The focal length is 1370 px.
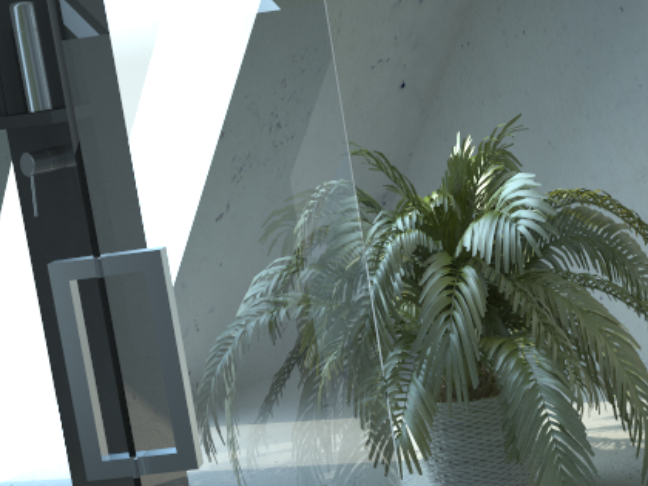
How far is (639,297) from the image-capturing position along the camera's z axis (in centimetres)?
318

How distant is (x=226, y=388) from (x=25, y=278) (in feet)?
4.81

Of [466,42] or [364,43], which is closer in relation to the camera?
[364,43]

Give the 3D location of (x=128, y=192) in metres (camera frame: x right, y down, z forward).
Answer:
(-0.14, -0.04, 0.96)

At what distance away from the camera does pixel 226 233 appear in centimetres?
120

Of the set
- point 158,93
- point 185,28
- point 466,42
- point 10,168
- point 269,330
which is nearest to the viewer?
point 158,93

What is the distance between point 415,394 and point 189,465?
5.99 feet

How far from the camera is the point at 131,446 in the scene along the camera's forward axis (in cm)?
91

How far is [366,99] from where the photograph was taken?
163 inches

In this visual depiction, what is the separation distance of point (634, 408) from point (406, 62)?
165cm

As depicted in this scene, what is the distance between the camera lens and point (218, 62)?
4.09 ft

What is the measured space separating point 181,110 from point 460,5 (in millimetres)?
3168

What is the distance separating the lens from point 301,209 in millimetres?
1518

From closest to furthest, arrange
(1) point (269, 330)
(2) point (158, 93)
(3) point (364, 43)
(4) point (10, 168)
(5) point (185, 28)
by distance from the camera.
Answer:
1. (2) point (158, 93)
2. (5) point (185, 28)
3. (1) point (269, 330)
4. (4) point (10, 168)
5. (3) point (364, 43)

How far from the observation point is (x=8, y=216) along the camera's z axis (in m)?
2.52

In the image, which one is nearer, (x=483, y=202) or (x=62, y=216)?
(x=62, y=216)

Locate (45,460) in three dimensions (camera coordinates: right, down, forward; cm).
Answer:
(-52, 41, 261)

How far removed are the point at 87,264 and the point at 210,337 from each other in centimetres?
22

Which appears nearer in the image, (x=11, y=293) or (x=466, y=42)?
(x=11, y=293)

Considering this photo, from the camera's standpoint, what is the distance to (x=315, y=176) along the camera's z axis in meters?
1.62

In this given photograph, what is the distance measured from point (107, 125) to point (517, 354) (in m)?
1.90

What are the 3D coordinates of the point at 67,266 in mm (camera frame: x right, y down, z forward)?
(-169, 15, 912)

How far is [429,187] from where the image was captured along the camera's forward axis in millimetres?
4503
